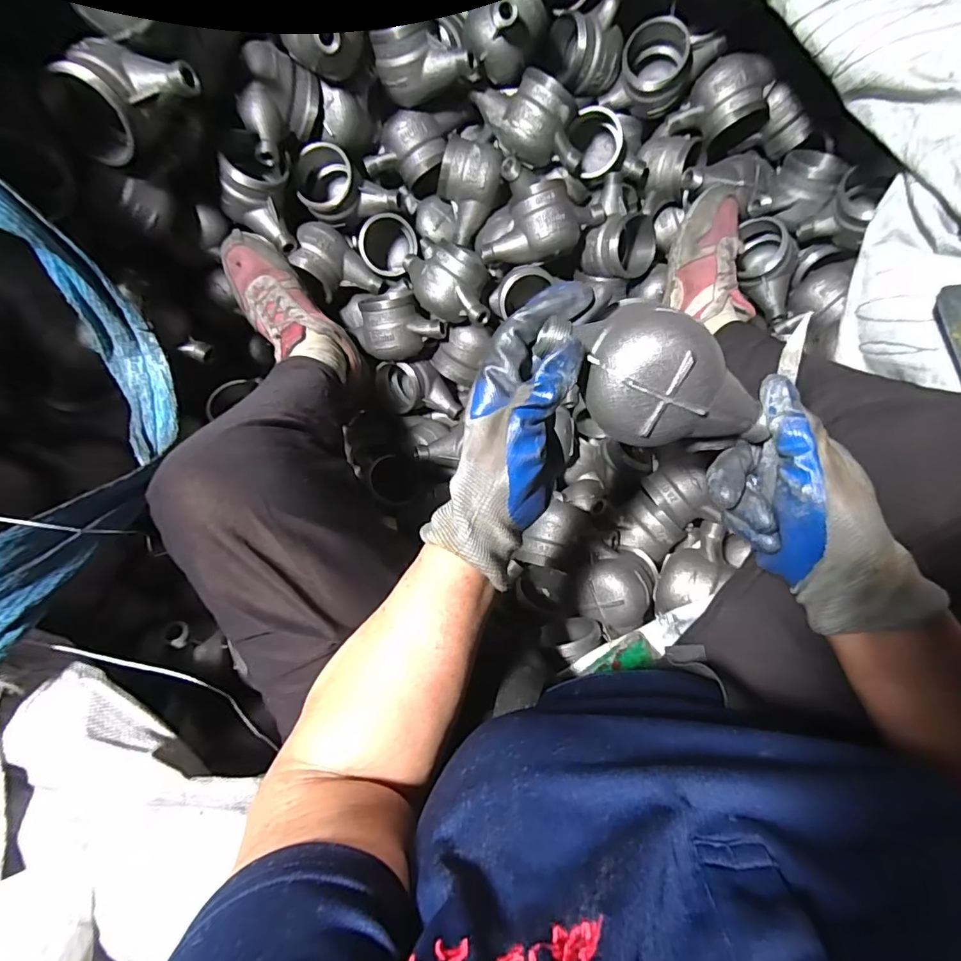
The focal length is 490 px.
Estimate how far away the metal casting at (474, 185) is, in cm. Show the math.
Endpoints: (478, 142), (459, 246)
Actual span ≈ 14.7 cm
Span in the image = sqrt((478 - 459)^2 + (246 - 142)^2) = 106 px
Distance = focal length * actual span / span in the image = 490 * 14.7 / 106 = 68.0 cm
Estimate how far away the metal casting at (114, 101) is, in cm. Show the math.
Endpoints: (88, 156), (183, 61)
Actual span ≈ 12.5 cm
Span in the image = sqrt((183 - 88)^2 + (156 - 61)^2) = 134 px
Distance = focal length * actual span / span in the image = 490 * 12.5 / 134 = 45.7 cm
